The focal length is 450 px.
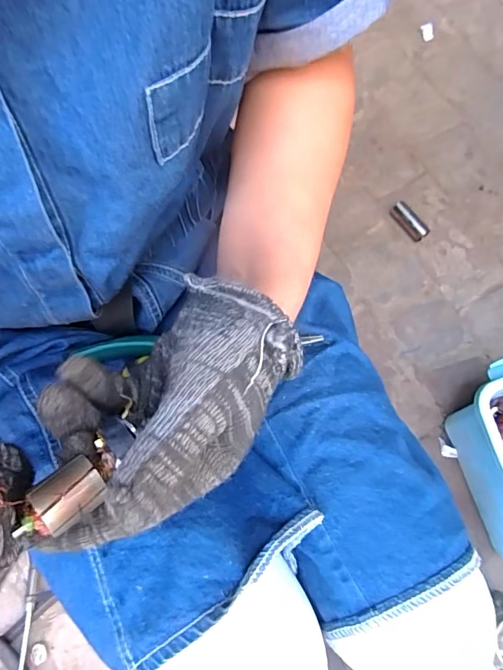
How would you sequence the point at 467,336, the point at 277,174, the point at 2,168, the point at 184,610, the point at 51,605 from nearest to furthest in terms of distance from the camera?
the point at 2,168 → the point at 184,610 → the point at 277,174 → the point at 51,605 → the point at 467,336

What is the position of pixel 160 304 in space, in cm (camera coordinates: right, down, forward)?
(-7.3, -2.3, 36.0)

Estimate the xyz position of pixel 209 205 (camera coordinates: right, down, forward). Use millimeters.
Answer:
(-35, -106, 381)

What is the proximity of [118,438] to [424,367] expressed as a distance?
65.6 cm

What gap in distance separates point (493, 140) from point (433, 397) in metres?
0.520

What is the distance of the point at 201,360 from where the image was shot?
193 mm

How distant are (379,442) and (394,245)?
0.597 meters

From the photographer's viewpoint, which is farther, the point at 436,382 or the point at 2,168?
the point at 436,382

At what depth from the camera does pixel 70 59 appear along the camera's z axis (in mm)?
193

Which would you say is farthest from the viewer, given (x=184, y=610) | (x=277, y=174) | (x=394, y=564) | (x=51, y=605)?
(x=51, y=605)

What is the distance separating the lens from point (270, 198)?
26.5 centimetres

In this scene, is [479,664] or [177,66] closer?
[177,66]

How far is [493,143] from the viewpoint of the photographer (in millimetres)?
887

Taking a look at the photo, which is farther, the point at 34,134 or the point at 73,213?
the point at 73,213

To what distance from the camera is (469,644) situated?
270 mm

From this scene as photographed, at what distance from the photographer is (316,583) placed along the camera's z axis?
0.867ft

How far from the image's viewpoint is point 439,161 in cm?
88.5

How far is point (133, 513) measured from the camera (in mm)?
162

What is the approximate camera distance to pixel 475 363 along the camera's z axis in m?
0.754

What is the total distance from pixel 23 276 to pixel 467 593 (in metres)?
0.326

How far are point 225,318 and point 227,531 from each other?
0.426ft

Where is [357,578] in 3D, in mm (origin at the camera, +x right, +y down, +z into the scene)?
(59, 136, 248)

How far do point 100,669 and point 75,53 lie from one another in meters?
0.759
